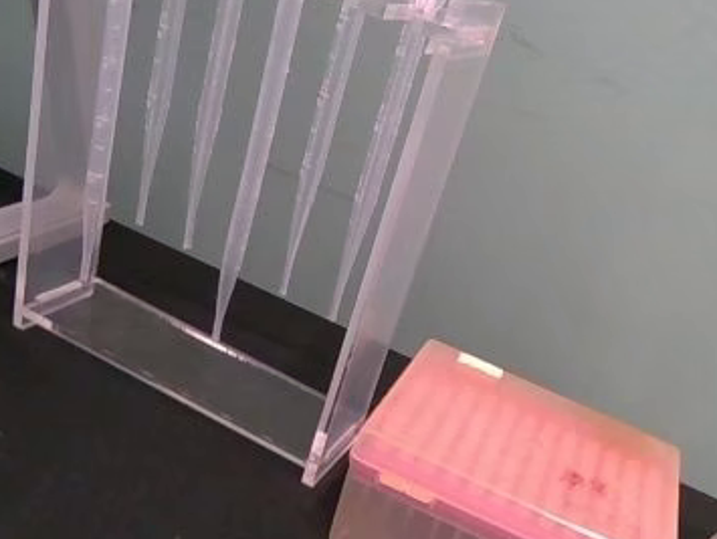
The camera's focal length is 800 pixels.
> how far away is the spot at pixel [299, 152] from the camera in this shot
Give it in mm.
756
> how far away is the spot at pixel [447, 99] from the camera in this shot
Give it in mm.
269
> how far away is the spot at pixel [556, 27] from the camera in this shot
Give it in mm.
621
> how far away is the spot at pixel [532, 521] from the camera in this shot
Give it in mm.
257
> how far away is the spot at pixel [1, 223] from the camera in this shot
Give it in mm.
407
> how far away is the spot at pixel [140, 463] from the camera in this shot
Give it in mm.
307
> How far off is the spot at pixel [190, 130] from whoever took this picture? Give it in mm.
787
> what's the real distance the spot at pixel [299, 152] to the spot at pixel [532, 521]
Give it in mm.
546
